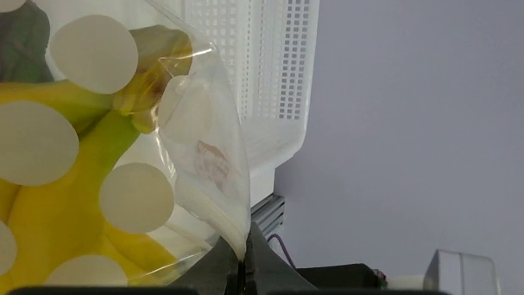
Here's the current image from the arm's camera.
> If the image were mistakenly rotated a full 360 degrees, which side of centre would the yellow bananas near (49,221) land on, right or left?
left
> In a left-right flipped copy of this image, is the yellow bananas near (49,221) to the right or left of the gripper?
right
